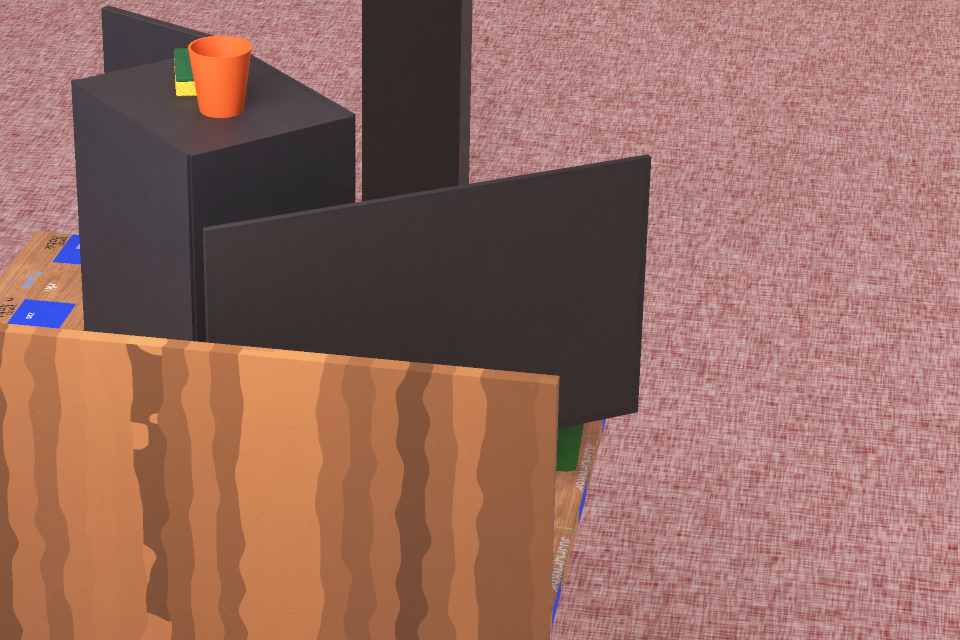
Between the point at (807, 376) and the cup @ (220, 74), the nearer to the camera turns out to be the cup @ (220, 74).
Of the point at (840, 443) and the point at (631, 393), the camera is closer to the point at (631, 393).
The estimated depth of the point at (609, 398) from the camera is 3.23 m.
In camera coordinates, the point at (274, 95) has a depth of 3.18 m.
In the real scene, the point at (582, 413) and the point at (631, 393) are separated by 0.07 m, point to point.
